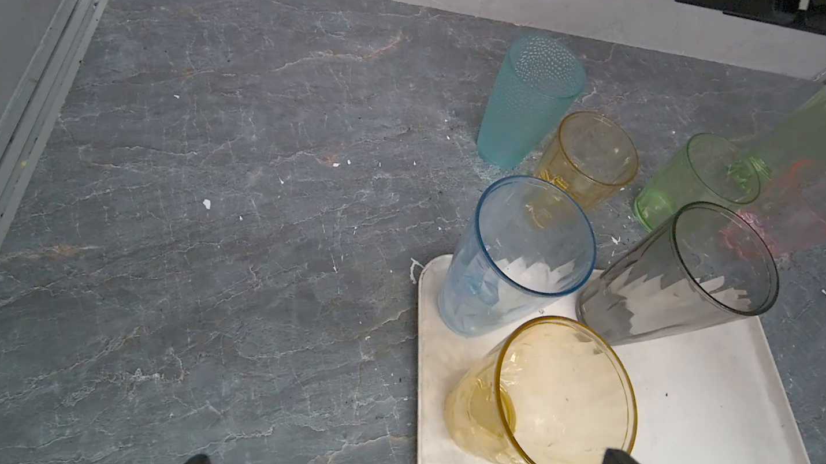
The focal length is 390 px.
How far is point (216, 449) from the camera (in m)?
0.291
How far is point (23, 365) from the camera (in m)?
0.289
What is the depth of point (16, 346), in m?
0.293
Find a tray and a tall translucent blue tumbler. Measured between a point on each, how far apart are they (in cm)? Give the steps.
Tray: pixel (718, 440), depth ≈ 37.0 cm
Tall translucent blue tumbler: pixel (542, 77), depth ≈ 36.6 cm
Offset in the image plane ≈ 36.5 cm
Depth offset = 37.0 − 36.6 = 0.4 cm
Distance = √(offset in the image plane² + depth offset²) = √(36.5² + 0.4²) = 36.5 cm
